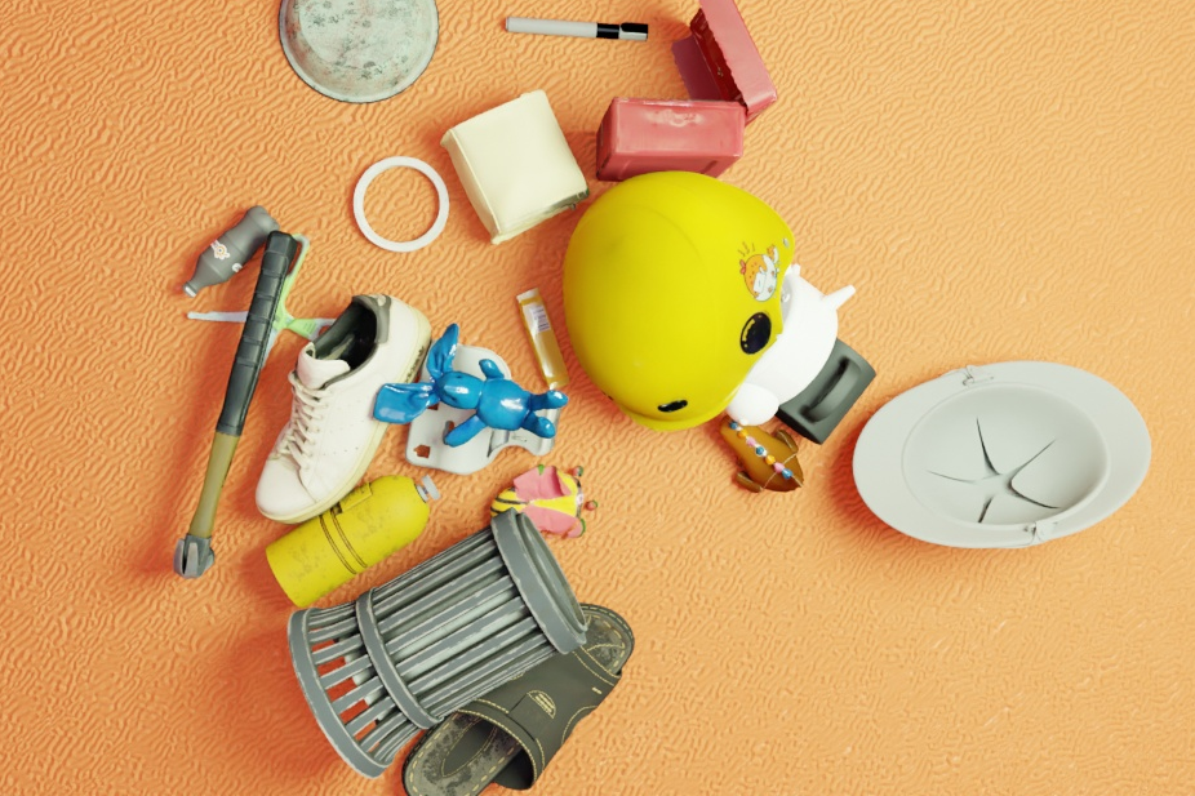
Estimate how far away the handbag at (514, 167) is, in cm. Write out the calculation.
Edge pixels: (486, 111), (540, 223)
Physical span: about 12.0 cm
Span in pixels = sqrt((540 - 486)^2 + (223 - 111)^2) = 124 px
Focal length: about 1180 px
Depth = focal length * physical span / span in pixels = 1180 * 12.0 / 124 = 114.2 cm
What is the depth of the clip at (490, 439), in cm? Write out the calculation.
Edge pixels: (406, 437), (554, 437)
Physical span: about 14.3 cm
Span in pixels = 554 - 406 = 148 px
Depth = focal length * physical span / span in pixels = 1180 * 14.3 / 148 = 114.0 cm
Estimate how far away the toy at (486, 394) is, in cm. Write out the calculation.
Edge pixels: (427, 355), (554, 437)
Physical span: about 13.8 cm
Span in pixels = sqrt((554 - 427)^2 + (437 - 355)^2) = 151 px
Depth = focal length * physical span / span in pixels = 1180 * 13.8 / 151 = 107.8 cm
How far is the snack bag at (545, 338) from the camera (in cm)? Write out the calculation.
Edge pixels: (526, 290), (561, 389)
Physical span: about 10.3 cm
Span in pixels = sqrt((561 - 526)^2 + (389 - 290)^2) = 105 px
Depth = focal length * physical span / span in pixels = 1180 * 10.3 / 105 = 115.8 cm
